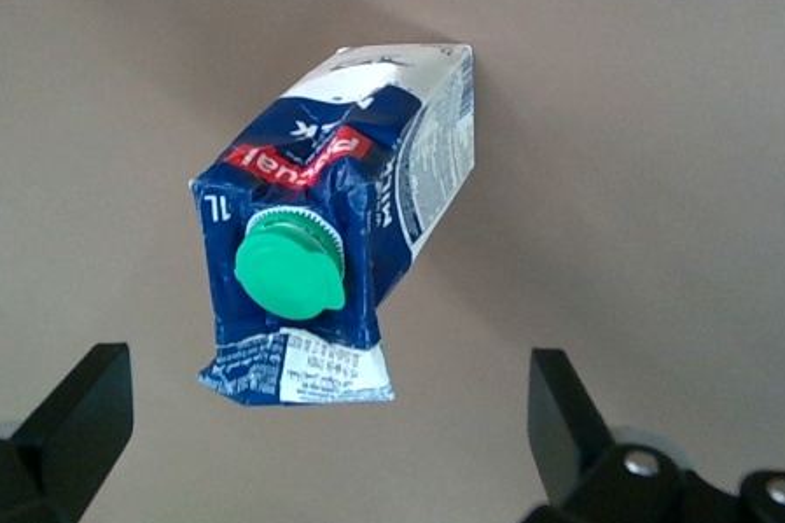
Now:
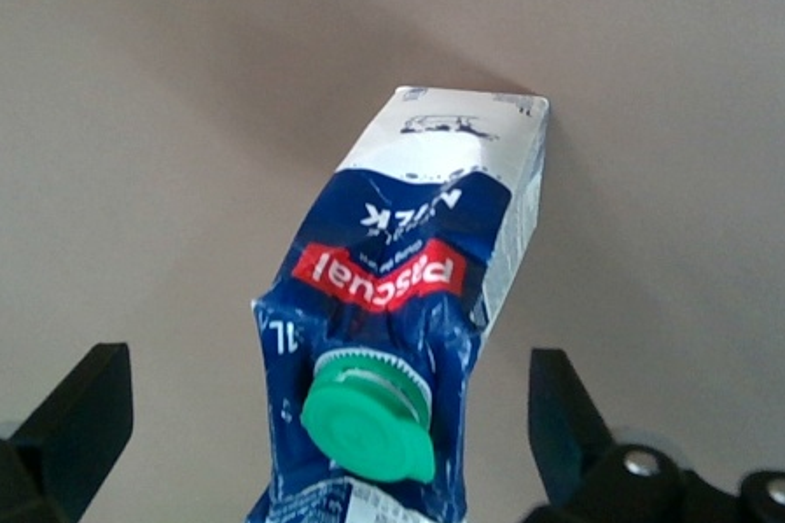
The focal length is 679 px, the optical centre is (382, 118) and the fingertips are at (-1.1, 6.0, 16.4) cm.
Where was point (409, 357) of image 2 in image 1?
[320, 209]
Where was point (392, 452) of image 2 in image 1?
[310, 288]
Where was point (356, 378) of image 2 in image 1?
[275, 227]
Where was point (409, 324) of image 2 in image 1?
[321, 186]
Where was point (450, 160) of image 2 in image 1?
[370, 82]
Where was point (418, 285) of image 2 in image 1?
[328, 158]
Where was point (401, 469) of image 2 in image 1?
[319, 302]
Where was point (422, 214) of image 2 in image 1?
[341, 120]
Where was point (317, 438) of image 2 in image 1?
[251, 290]
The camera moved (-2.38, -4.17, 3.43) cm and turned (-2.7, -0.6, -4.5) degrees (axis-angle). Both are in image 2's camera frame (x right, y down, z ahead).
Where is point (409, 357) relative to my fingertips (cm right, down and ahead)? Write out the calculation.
In image 1: (320, 209)
Lens distortion: small
With the camera's turn undone = (320, 209) rotated by (2.7, 0.6, 4.5) degrees = (322, 172)
Disparity in y = 172 - 357 = -185 px
Pixels from centre = 172 - 118 = 54 px
Depth = (focal length * move down - pixels from centre * move ahead) / disparity = (679 * (-4.17) - 54 * 3.43) / (-185) = (-2831.43 - 185.22) / (-185) = -3016.65 / (-185) = 16.3 cm
Right of the camera = (x - centre x) * depth / focal length = (409 - 382) * 16.3 / 679 = 0.6 cm
Down from the camera = (y - centre y) * depth / focal length = (357 - 118) * 16.3 / 679 = 5.7 cm
From the fingertips = (right, down, depth) - fingertips = (0.6, 5.7, 16.3) - (-1.1, 6.0, 16.4) = (1.7, -0.3, -0.1) cm
Between the fingers? yes
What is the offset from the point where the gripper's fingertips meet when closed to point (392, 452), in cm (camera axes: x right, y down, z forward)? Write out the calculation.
In image 1: (310, 288)
Lens distortion: small
With the camera's turn undone = (310, 288) rotated by (2.7, 0.6, 4.5) degrees = (306, 248)
Disparity in y = 248 - 452 = -204 px
Pixels from centre = 248 - 118 = 130 px
Depth = (focal length * move down - pixels from centre * move ahead) / disparity = (679 * (-4.17) - 130 * 3.43) / (-204) = (-2831.43 - 445.9) / (-204) = -3277.33 / (-204) = 16.1 cm
Right of the camera = (x - centre x) * depth / focal length = (392 - 382) * 16.1 / 679 = 0.2 cm
Down from the camera = (y - centre y) * depth / focal length = (452 - 118) * 16.1 / 679 = 7.9 cm
From the fingertips = (right, down, depth) - fingertips = (0.2, 7.9, 16.1) - (-1.1, 6.0, 16.4) = (1.3, 1.9, -0.3) cm
Between the fingers? no
